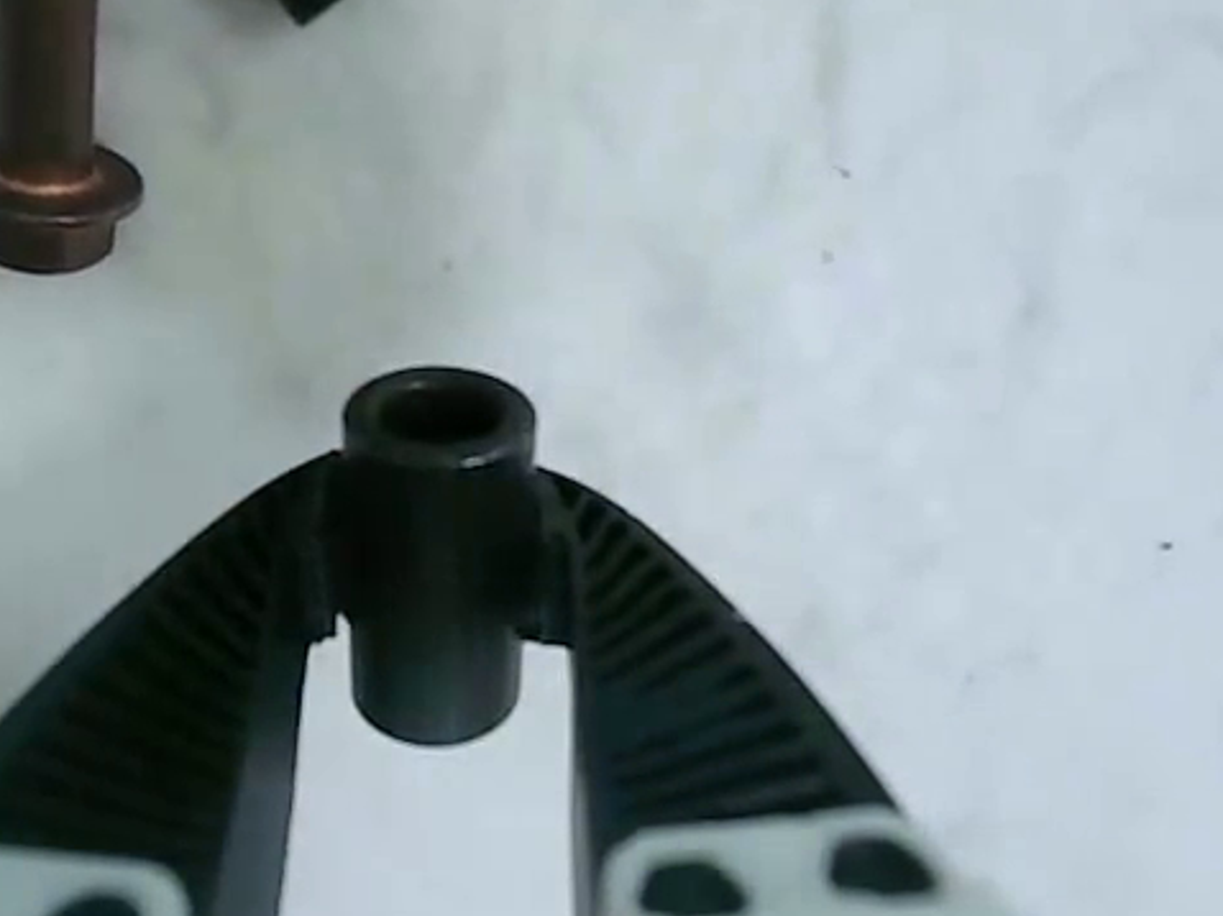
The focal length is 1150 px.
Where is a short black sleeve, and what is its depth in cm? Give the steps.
Position in the image: (433, 623)
Edge pixels: (408, 372), (483, 736)
Size in pixels = sqrt((483 - 408)^2 + (736 - 372)^2) = 372 px
Actual size ≈ 4.2 cm
Depth = focal length * actual size / size in pixels = 1150 * 4.2 / 372 = 13.0 cm
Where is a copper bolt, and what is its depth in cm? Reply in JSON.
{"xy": [44, 21], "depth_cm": 11.9}
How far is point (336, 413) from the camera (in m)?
0.153
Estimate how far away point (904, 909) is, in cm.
7.4
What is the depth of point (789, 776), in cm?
8.8
